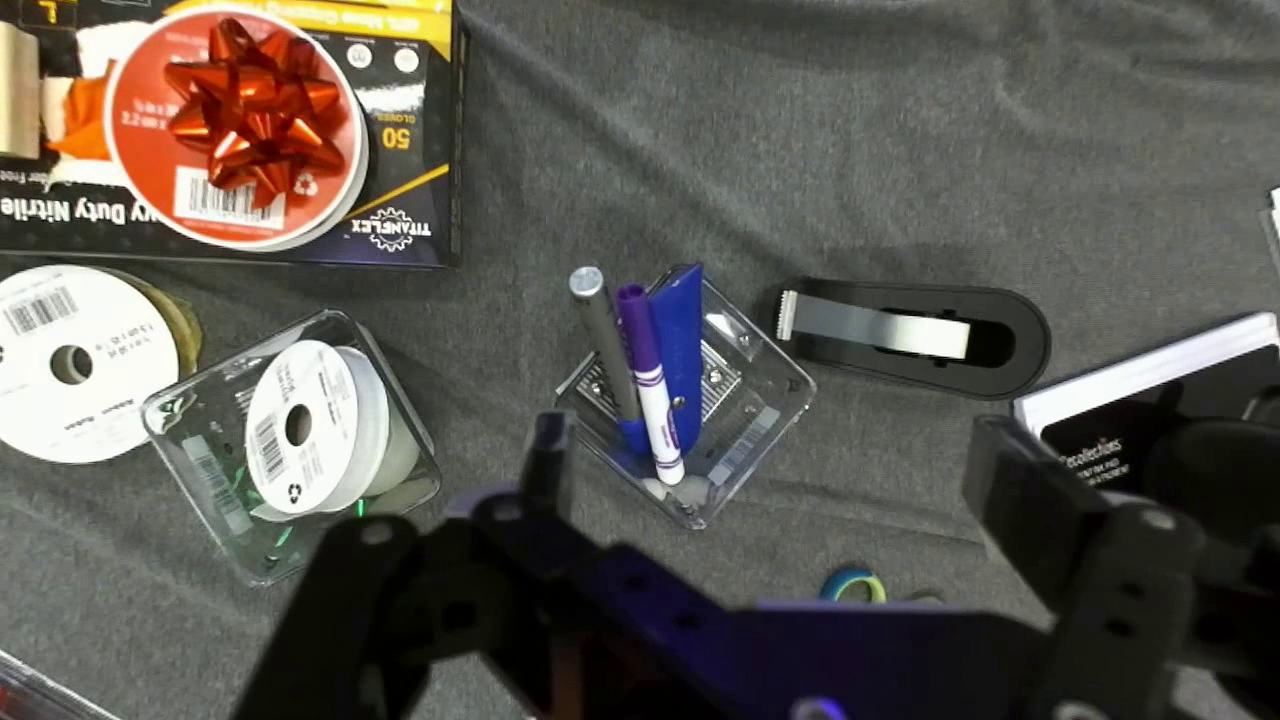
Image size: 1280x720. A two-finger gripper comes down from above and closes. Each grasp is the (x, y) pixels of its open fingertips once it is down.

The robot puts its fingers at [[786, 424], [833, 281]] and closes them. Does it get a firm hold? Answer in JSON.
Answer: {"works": false, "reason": "off_balance"}

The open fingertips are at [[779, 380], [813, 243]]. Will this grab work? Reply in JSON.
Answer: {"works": false, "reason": "off_balance"}

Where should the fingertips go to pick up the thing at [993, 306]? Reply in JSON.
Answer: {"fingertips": [[877, 397], [903, 264]]}

